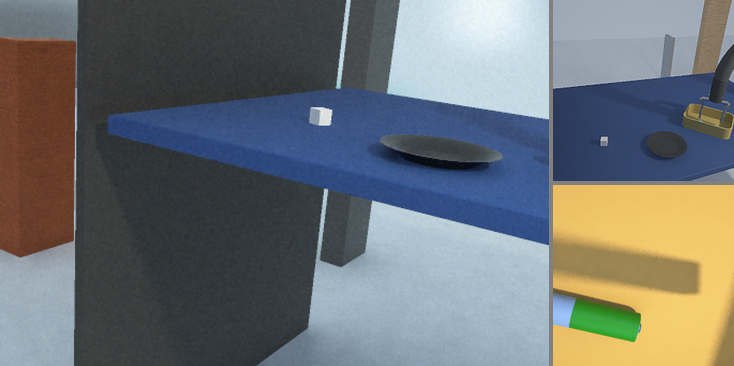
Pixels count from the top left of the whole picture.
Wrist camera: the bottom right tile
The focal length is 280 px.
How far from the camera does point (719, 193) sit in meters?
0.119

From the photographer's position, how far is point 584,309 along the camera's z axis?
129 millimetres

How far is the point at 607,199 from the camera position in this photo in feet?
0.393

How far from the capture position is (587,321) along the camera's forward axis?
12.8 centimetres

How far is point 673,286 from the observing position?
0.137 m

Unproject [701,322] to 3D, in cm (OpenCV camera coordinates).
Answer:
(3.0, 2.4, 14.5)

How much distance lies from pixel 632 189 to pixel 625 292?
49mm

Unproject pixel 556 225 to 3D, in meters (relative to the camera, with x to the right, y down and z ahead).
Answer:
(-0.038, -0.022, 0.124)

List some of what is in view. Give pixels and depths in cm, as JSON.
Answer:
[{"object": "battery", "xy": [585, 316], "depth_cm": 12.8}, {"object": "bin", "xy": [644, 266], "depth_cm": 13.2}]

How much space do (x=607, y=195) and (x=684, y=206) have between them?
0.033 m

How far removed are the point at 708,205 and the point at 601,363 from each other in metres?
0.100

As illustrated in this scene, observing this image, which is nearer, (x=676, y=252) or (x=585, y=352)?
(x=676, y=252)

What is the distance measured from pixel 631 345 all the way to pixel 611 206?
0.074 metres

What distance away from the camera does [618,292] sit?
5.43 inches

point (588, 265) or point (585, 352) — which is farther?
point (585, 352)

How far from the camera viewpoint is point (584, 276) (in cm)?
13.4

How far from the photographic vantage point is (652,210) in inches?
4.80
